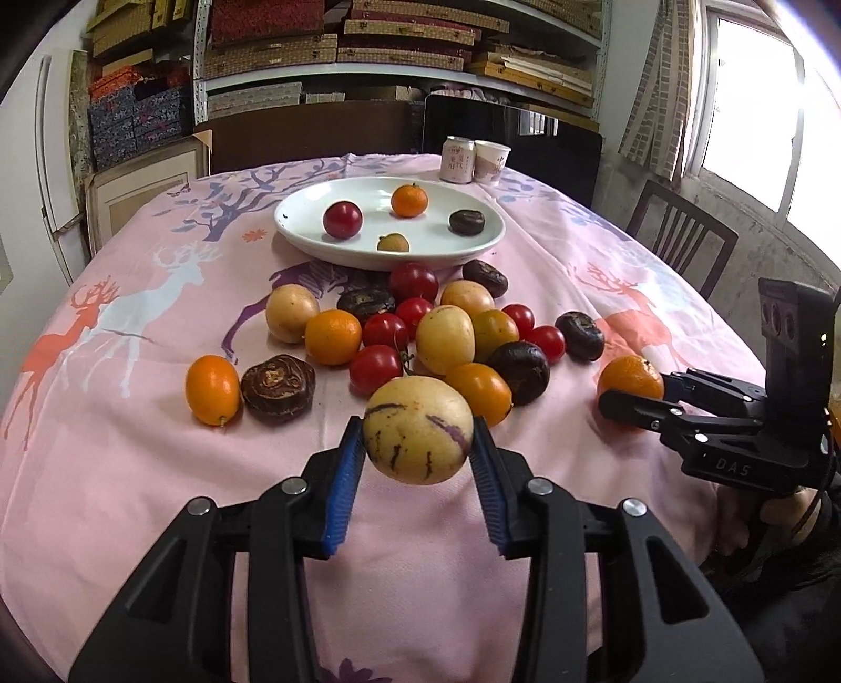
Is the pale speckled fruit located at (419, 423) less wide than 1 in?
Answer:
No.
Answer farther or closer: relative to the camera, which way must the pale speckled fruit located at (419, 423) move to reach the paper cup located at (492, 155)?
Answer:
Farther.
With the paper cup located at (492, 155) as the fixed target, is the pale speckled fruit located at (419, 423) moved down or up in the image?
Answer:
Up.
In this photo, which way must the white plate located at (448, 200) travel vertically to reach the pale speckled fruit located at (419, 423): up or down?
Answer:
Down.
i need to know: does the pale speckled fruit located at (419, 423) go farther from the camera or closer to the camera when it's moved to the white plate located at (448, 200)?
Answer:
Farther.
